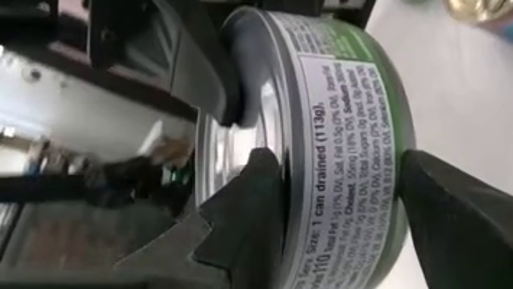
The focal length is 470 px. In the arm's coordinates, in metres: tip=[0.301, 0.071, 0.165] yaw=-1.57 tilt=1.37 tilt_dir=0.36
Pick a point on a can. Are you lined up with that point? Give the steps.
Can: pixel (324, 104)
Where the gripper would land if lowered straight down: (348, 172)
Gap right in the image ≈ 0.011 m (as if seen from straight overhead; perspective puts the point's pixel left of the landing spot)
Gap up in the image ≈ 0.006 m
Image right, in the arm's axes = (cos(yaw), sin(yaw)) = (cos(-1.57), sin(-1.57)) = (0.001, -1.000)
Image up, in the arm's axes = (-sin(yaw), cos(yaw)) = (1.000, 0.001)
Move = gap right × image right + gap up × image up = 0.011 × (0.001, -1.000) + 0.006 × (1.000, 0.001) = (0.006, -0.011) m
Target = tip + move = (0.301, 0.071) + (0.006, -0.011) = (0.307, 0.060) m
Distance to move = √(0.006² + (-0.011)²) = 0.013 m
Lined up (within 0.02 m)? 0.013 < 0.02, so yes
